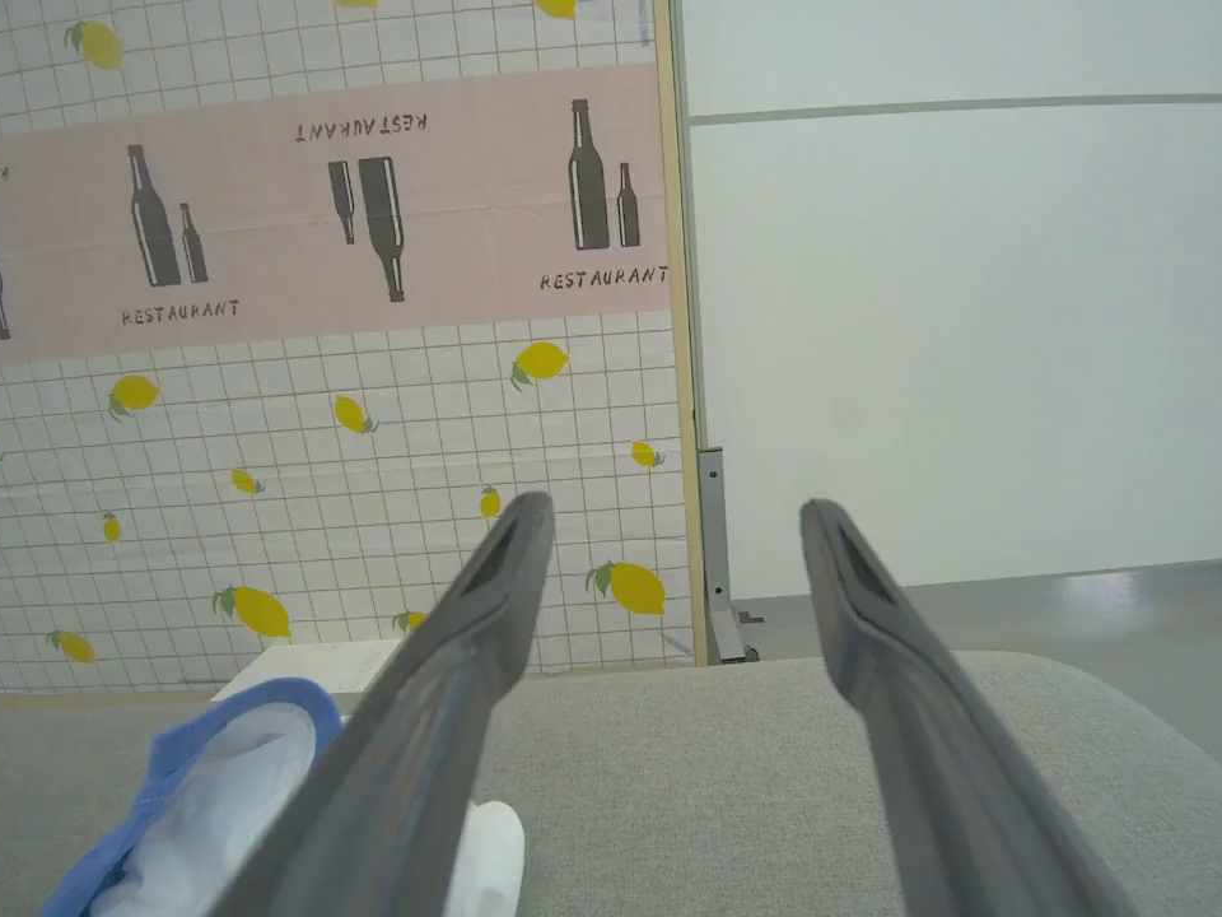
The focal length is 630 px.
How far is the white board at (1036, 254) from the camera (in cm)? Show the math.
Actual size: about 81.8 cm
Endpoints: (1036, 80), (1036, 573)
Apparent size = 573 - 80 = 493 px
Distance = focal length * actual size / apparent size = 630 * 81.8 / 493 = 104.5 cm
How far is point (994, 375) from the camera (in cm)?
104.0
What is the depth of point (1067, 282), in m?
1.003
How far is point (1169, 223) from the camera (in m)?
0.980
